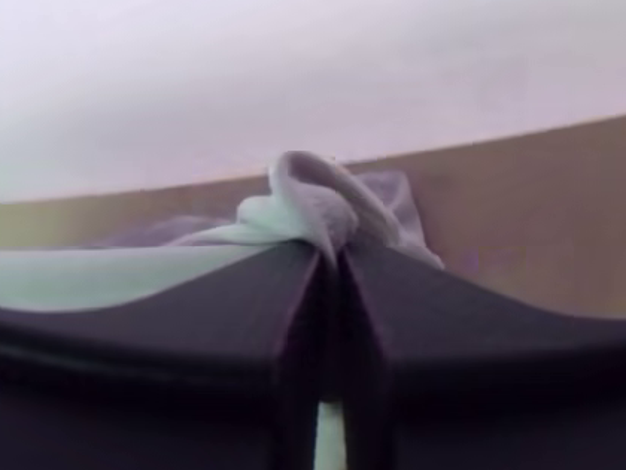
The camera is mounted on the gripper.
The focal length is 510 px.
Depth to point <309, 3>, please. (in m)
Estimated at 0.407 m.

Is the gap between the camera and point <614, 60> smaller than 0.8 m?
Yes

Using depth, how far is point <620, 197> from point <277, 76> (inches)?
~13.4 in

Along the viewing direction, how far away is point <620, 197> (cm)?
Close to 38.7 cm.

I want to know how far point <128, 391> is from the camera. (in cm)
Estimated at 4.3 cm.

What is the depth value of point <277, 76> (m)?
Roughly 0.480 m.

